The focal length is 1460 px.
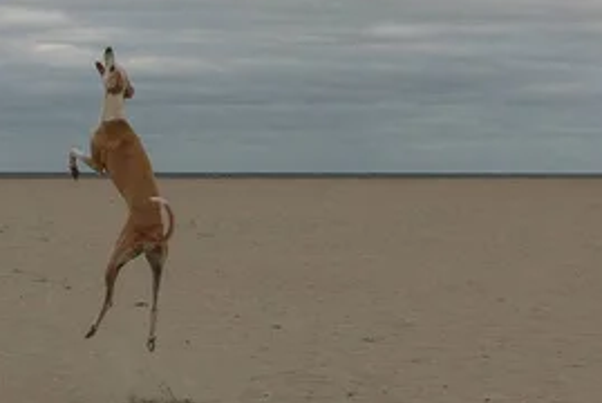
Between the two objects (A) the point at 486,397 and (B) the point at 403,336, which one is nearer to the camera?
(A) the point at 486,397

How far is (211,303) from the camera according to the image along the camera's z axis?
26.5m

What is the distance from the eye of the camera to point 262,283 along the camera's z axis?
99.2ft

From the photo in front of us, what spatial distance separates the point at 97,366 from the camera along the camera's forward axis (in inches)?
769

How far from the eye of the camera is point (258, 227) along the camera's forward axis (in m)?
50.1

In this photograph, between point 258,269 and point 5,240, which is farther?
point 5,240

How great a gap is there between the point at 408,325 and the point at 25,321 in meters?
6.18

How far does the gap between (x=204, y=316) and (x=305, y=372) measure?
5816 millimetres

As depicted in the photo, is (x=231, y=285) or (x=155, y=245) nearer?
(x=155, y=245)

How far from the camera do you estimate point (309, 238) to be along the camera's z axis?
4410 centimetres

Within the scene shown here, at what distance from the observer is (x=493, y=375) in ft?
61.9

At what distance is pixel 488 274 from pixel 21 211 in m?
31.1

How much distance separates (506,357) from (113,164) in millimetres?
7215

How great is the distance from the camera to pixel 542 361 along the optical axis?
20034 mm

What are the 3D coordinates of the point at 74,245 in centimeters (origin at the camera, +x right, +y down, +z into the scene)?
(-610, 118, 3929)

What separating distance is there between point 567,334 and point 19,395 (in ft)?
30.0

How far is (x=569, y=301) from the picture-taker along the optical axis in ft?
89.2

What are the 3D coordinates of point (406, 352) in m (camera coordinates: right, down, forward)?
(1.47, 2.12, 20.75)

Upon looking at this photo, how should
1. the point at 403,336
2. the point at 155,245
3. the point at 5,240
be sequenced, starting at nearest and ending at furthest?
the point at 155,245
the point at 403,336
the point at 5,240

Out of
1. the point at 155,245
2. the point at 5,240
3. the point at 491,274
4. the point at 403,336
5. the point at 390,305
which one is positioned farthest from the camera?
the point at 5,240

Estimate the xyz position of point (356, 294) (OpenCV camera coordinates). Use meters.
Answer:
(1.06, 1.77, 28.16)

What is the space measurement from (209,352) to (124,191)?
5423 mm

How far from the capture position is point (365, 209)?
66.9 m
